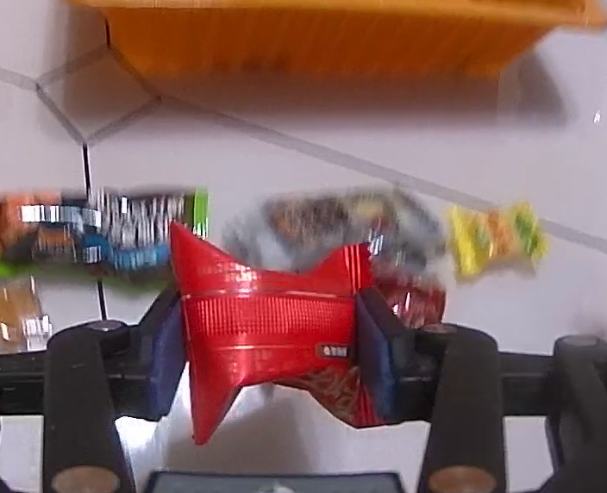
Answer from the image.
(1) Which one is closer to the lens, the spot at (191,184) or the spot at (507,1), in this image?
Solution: spot at (191,184)
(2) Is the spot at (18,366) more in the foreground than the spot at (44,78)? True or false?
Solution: true
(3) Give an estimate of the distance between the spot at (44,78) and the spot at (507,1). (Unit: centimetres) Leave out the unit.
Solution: 27.1
